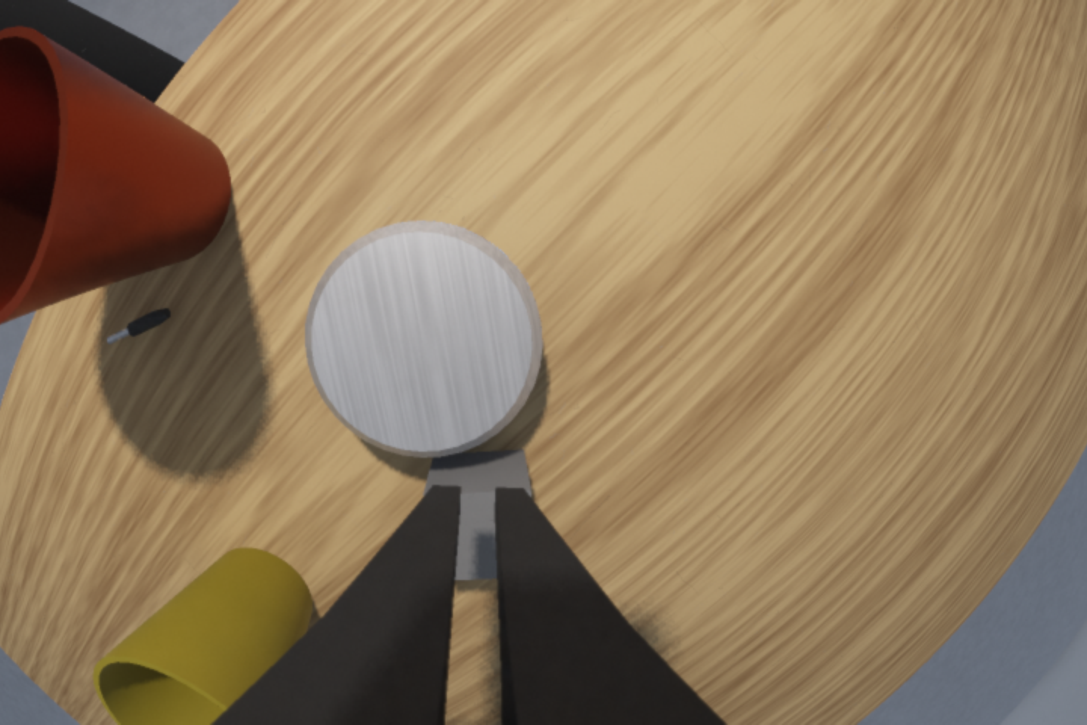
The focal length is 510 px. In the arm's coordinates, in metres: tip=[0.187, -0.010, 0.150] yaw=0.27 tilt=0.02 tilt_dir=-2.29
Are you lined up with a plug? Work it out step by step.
Plug: pixel (141, 325)
Going straight down, the gripper lands at: (480, 428)
Error right in the picture ≈ -0.159 m
Error up in the picture ≈ 0.030 m
Picture right, in the arm's axes = (cos(yaw), sin(yaw)) = (cos(0.27), sin(0.27)) = (0.964, 0.267)
Picture up, in the arm's axes = (-sin(yaw), cos(yaw)) = (-0.267, 0.964)
Move = error right * picture right + error up * picture up = -0.159 * (0.964, 0.267) + 0.030 * (-0.267, 0.964) = (-0.161, -0.014) m
Goal = tip + move = (0.187, -0.010) + (-0.161, -0.014) = (0.026, -0.024) m
Length of the move = sqrt((-0.161)^2 + (-0.014)^2) = 0.162 m
Lined up (within 0.02 m)? 0.162 >= 0.02, so no
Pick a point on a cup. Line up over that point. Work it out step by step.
Cup: pixel (206, 642)
Going straight down, the gripper lands at: (480, 428)
Error right in the picture ≈ -0.100 m
Error up in the picture ≈ -0.077 m
Picture right, in the arm's axes = (cos(yaw), sin(yaw)) = (cos(0.27), sin(0.27)) = (0.964, 0.267)
Picture up, in the arm's axes = (-sin(yaw), cos(yaw)) = (-0.267, 0.964)
Move = error right * picture right + error up * picture up = -0.100 * (0.964, 0.267) + (-0.077) * (-0.267, 0.964) = (-0.076, -0.101) m
Goal = tip + move = (0.187, -0.010) + (-0.076, -0.101) = (0.111, -0.111) m
Length of the move = sqrt((-0.076)^2 + (-0.101)^2) = 0.126 m
Lined up already (within 0.02 m)? 0.126 >= 0.02, so no
